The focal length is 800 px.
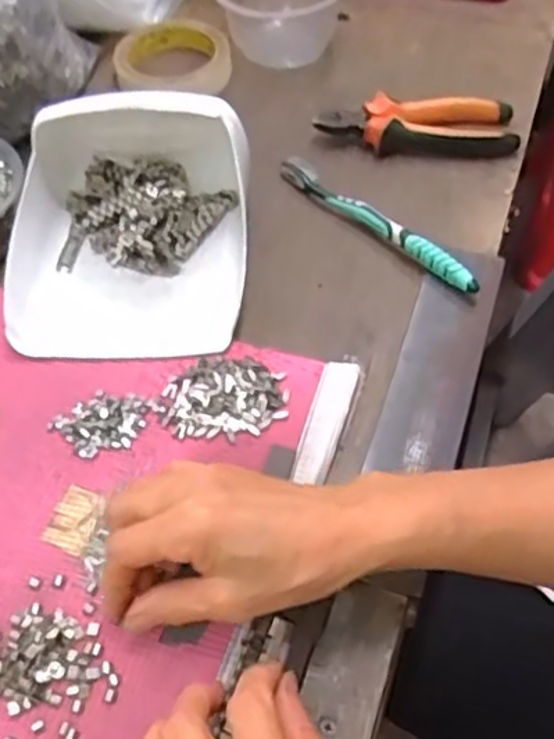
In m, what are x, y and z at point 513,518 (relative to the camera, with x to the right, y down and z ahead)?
(0.109, 0.069, 0.367)

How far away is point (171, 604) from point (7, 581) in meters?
0.11

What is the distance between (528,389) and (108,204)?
2.513ft

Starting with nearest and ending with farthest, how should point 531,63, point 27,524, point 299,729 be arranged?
point 299,729 → point 27,524 → point 531,63

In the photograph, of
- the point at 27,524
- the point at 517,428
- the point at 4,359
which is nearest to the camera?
the point at 27,524

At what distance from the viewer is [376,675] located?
395mm

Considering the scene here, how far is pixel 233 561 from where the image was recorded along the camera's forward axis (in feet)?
1.15

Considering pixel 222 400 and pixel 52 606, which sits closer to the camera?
pixel 52 606

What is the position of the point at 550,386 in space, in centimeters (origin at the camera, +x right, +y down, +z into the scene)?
(39.5, 2.6, 114.8)

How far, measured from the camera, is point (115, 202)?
572 millimetres

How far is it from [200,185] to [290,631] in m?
0.35

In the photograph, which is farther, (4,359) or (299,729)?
(4,359)

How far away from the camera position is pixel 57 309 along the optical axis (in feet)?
1.74

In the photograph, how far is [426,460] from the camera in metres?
0.46

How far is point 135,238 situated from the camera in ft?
1.81

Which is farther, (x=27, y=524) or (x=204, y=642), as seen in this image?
(x=27, y=524)

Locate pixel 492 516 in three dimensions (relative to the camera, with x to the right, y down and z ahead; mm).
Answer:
(99, 68, 366)

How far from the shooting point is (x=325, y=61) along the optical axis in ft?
2.30

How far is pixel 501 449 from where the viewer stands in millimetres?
1268

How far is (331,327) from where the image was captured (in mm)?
525

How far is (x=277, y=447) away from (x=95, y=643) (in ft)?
0.47

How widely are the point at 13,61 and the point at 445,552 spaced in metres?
0.45

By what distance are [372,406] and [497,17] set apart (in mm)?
446
